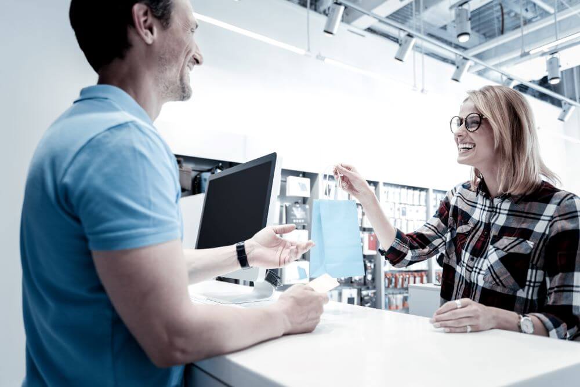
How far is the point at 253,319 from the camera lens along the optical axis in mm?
759

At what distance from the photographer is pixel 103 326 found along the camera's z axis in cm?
66

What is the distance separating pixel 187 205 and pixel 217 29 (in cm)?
322

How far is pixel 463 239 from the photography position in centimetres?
153

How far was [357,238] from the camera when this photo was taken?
4.10 feet

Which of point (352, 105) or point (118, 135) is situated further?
point (352, 105)

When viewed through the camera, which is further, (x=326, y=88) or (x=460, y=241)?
(x=326, y=88)

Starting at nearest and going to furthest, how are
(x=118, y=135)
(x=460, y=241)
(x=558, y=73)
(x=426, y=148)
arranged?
(x=118, y=135)
(x=460, y=241)
(x=558, y=73)
(x=426, y=148)

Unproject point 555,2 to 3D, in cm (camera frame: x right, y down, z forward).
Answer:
(391, -281, 548)

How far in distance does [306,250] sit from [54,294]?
0.74 m

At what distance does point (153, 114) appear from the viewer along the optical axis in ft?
3.12

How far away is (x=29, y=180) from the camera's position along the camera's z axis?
0.68 metres

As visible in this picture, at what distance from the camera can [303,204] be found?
15.5 feet

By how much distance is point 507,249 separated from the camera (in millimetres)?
1354

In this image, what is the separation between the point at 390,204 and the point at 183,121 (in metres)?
3.21

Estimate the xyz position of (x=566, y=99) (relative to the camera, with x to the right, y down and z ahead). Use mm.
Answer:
(5251, -1791, 7074)

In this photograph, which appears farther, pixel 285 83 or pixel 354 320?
pixel 285 83

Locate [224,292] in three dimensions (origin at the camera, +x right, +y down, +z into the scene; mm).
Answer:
(-278, 422, 1589)

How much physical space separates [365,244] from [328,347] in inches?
177

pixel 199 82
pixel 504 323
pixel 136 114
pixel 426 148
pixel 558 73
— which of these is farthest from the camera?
pixel 426 148

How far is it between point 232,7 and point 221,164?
7.04ft

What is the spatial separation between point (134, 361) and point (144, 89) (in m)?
0.59

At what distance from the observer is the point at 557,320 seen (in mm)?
1132
